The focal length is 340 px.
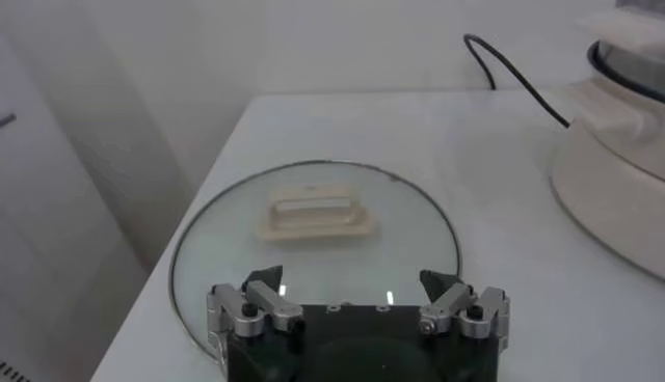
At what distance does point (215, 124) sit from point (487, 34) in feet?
1.75

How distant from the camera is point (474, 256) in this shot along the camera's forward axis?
0.33 metres

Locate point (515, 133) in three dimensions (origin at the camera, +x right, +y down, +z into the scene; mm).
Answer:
(272, -89, 510)

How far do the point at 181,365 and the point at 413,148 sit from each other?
375 millimetres

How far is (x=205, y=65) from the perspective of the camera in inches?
24.50

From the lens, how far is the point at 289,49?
60.1 cm

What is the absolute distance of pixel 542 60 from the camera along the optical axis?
0.60m

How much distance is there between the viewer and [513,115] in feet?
1.82

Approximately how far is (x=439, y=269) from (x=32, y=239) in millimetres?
576

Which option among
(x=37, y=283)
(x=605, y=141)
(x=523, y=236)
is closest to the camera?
(x=605, y=141)

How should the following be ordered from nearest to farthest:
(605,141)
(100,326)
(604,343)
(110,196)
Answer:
(604,343)
(605,141)
(100,326)
(110,196)

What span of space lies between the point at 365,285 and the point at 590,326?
18.2 cm

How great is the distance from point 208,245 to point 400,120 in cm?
35.4

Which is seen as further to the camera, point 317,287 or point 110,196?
point 110,196

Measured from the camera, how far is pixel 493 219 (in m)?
0.37

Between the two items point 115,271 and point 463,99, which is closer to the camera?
point 463,99

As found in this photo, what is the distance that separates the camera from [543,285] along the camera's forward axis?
0.987ft

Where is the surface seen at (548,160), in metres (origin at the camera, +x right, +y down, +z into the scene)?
(0.284, -0.043, 0.450)

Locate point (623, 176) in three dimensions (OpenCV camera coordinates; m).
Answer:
(0.252, -0.014, 0.295)

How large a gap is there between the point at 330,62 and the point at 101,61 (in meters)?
0.42

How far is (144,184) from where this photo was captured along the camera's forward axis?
0.80m

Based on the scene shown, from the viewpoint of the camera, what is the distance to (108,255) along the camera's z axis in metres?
0.65

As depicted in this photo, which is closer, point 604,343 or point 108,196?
point 604,343
